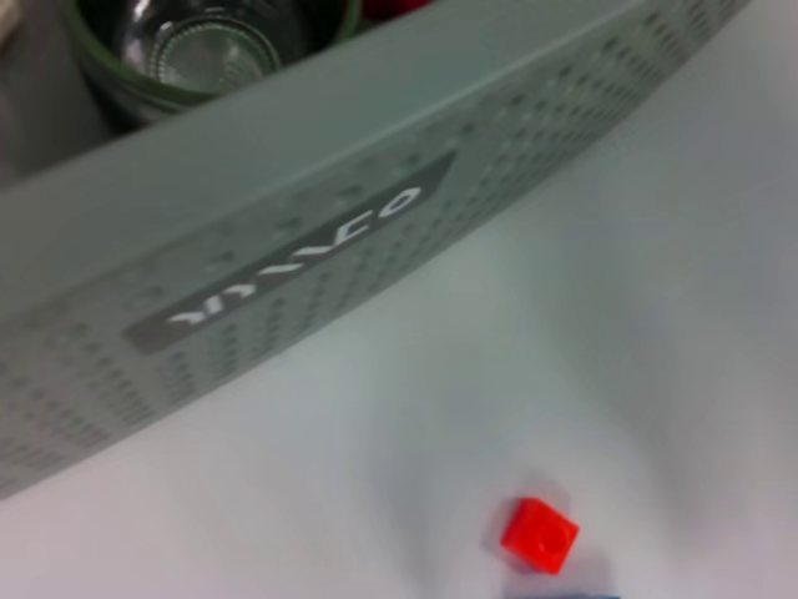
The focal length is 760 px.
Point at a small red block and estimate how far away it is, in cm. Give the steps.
Pixel: (539, 535)
Edge pixels: (526, 563), (553, 509)
Size in the image = √((553 − 526)² + (563 − 509)²) = 60 px
True size ≈ 1.6 cm
Depth = focal length × true size ÷ size in the image = 760 × 1.6 ÷ 60 = 20.3 cm
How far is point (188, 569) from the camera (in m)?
0.201
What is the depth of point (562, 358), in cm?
23.6
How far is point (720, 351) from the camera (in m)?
0.248
